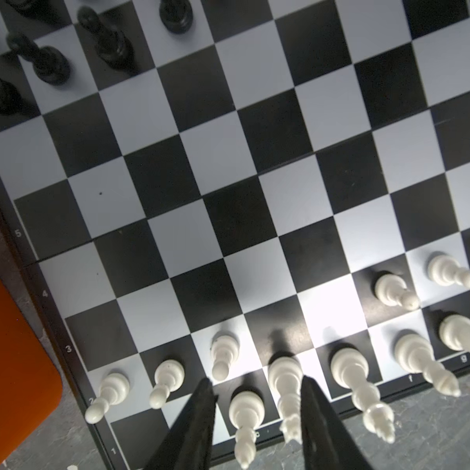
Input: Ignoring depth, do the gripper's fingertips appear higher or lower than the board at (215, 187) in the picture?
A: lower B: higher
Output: A
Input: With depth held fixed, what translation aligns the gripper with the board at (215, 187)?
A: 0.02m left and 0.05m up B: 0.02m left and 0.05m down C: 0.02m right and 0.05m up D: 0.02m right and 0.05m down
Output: A
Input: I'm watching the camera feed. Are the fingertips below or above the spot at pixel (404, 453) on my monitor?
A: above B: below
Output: A
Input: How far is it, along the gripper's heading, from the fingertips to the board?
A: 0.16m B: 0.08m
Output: B
